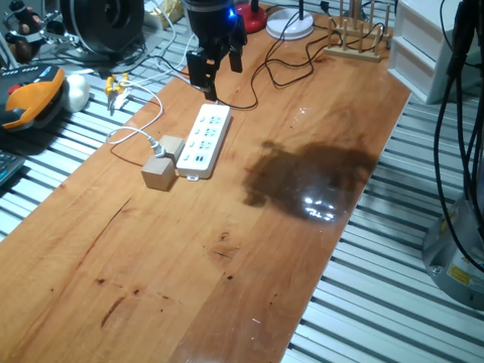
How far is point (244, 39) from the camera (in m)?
0.831
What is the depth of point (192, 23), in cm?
72.8
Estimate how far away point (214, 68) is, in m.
0.764
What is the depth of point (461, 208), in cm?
70.5
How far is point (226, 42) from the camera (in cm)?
78.1
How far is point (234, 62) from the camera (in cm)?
85.1
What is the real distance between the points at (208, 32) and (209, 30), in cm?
0.4
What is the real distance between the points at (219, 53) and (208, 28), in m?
0.051
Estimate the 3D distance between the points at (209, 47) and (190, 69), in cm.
4.6
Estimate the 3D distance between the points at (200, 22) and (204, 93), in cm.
12.4
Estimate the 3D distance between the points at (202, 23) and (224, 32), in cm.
3.7
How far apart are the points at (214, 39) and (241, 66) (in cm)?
11.3
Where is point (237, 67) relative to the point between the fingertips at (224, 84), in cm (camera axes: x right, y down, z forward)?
2.2, -3.5, 1.6
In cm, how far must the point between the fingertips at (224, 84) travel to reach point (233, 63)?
4.6
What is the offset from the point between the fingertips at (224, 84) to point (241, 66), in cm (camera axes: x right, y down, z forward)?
3.0, -3.6, 1.3
